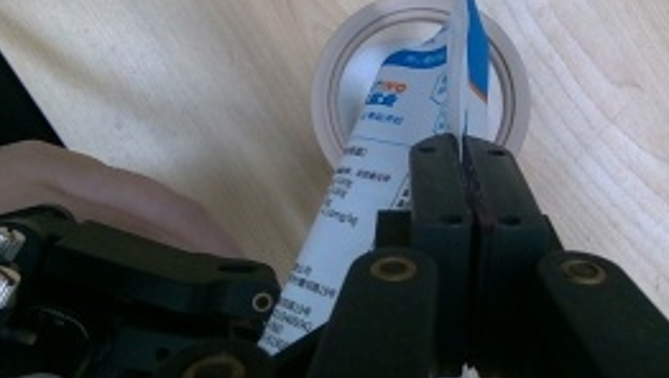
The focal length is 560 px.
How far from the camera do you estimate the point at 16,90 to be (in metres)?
0.331

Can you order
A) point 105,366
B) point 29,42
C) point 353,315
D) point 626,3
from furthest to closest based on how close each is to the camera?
point 29,42, point 626,3, point 105,366, point 353,315

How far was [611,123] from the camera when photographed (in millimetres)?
280

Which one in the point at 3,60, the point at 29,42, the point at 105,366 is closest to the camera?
the point at 105,366

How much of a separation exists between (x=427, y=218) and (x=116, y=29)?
10.23 inches

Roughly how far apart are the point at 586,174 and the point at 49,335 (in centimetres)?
24.9

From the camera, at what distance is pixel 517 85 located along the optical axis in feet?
0.628

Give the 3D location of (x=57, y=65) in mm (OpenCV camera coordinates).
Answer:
(-137, -63, 296)

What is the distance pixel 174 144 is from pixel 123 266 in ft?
0.551

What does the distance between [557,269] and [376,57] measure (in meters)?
0.141

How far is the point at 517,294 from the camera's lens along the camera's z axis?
8.0 centimetres

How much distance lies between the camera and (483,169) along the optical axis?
98 mm

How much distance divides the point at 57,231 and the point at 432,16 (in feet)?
0.436

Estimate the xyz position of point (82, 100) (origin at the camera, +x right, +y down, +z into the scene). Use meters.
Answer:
(-0.125, -0.045, 0.296)

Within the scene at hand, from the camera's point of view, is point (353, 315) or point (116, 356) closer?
point (353, 315)

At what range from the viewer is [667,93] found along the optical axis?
0.909ft

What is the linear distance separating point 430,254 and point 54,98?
0.889ft

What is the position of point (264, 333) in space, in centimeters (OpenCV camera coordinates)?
(-1.7, 3.6, 14.4)

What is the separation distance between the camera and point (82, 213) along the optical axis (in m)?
0.178

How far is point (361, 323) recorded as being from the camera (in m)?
0.064

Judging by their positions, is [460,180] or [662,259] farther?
[662,259]

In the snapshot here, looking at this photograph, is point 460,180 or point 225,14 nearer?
point 460,180

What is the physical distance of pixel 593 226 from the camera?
0.926ft
